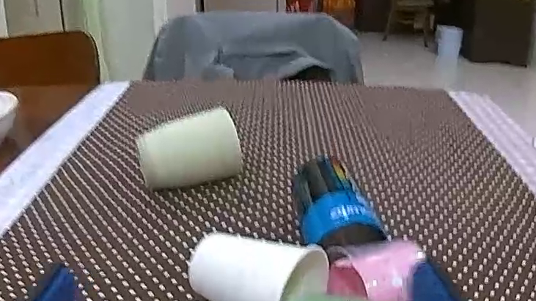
(1) How wide is the pale green cup located at (191, 148), so I know how far to open the claw?
Solution: 7.6cm
(2) Tell which is farther away: the grey jacket or the pink cup located at (377, 272).
Solution: The grey jacket
(3) what length is the pale green cup located at (191, 148)
Solution: 11.0cm
(4) Of the white paper cup located at (257, 276) and the pale green cup located at (191, 148), which one is farther from the camera?
Solution: The pale green cup
